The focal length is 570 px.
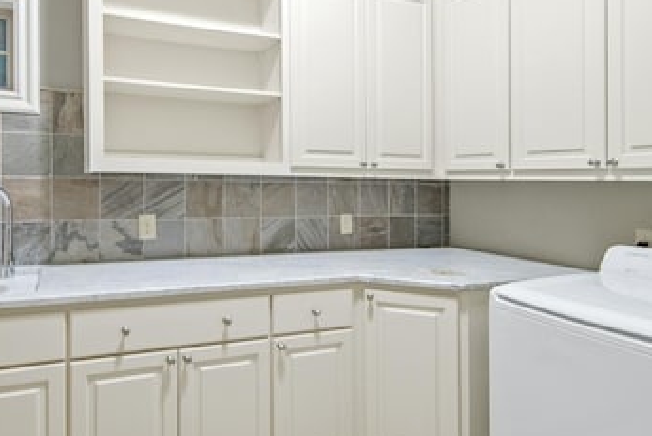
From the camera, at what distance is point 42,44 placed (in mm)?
2482

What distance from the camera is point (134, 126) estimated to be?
2.61m

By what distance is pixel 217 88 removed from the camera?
2.50 meters

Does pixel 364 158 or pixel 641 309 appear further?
pixel 364 158

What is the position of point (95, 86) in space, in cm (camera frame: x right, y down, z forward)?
(-86, -50, 227)

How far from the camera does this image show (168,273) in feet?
7.53

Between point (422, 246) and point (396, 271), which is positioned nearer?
point (396, 271)

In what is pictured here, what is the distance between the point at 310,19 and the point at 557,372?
1799 millimetres

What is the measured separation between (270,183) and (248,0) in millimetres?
864

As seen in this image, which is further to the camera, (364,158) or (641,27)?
(364,158)

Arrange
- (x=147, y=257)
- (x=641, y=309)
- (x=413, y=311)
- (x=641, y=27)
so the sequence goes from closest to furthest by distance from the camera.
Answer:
(x=641, y=309) → (x=641, y=27) → (x=413, y=311) → (x=147, y=257)

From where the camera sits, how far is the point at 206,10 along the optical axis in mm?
2675

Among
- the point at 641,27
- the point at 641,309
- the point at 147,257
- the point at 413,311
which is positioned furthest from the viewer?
the point at 147,257

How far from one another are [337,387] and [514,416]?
0.78m

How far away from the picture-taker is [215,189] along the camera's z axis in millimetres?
2738

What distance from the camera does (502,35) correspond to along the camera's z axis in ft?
7.75

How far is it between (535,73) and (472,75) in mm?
397

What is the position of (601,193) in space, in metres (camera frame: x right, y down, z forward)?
(1.13, -0.10, 2.24)

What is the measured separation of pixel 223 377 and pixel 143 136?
3.77ft

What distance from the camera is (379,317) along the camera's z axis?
227cm

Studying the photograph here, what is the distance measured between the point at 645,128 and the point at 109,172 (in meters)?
1.96

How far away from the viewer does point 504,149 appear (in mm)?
2362

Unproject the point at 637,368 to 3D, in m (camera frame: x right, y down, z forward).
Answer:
(0.73, 0.35, 1.27)
